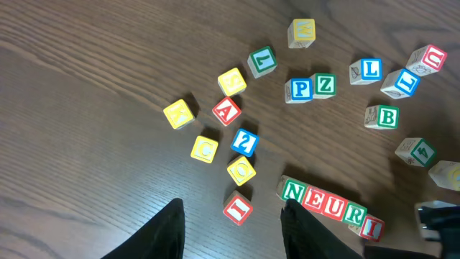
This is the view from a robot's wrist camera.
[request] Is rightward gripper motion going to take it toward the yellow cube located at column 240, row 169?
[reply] yes
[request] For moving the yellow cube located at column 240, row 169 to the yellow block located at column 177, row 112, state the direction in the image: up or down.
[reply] up
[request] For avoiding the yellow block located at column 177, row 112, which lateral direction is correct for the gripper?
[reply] right
